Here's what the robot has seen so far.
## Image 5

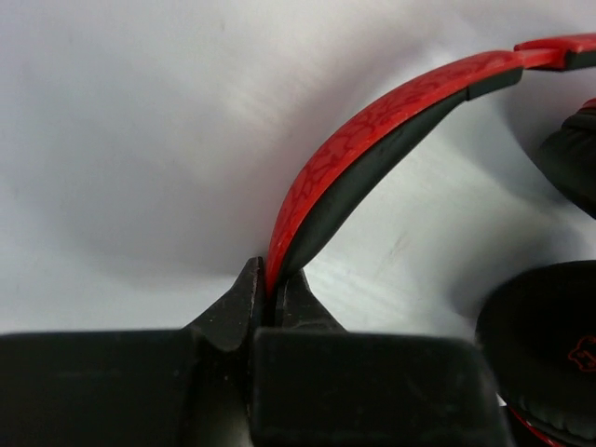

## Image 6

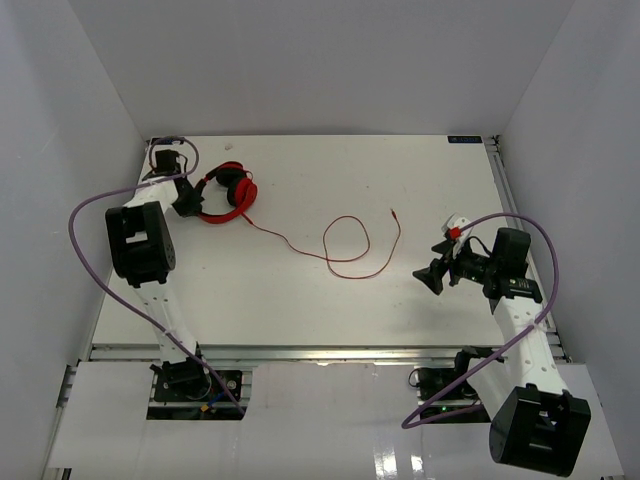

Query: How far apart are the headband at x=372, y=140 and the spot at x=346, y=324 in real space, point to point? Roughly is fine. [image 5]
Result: About 10 cm.
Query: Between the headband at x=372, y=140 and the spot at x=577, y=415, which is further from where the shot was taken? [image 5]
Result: The spot at x=577, y=415.
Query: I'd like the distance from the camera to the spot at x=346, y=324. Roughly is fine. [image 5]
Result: About 17 cm.
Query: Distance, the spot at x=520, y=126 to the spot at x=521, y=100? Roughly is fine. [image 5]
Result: About 1 cm.
